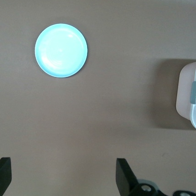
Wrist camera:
- the blue plate @ (61, 50) span across: 187mm.
- the blue plate @ (61, 50) distance to camera: 636mm.
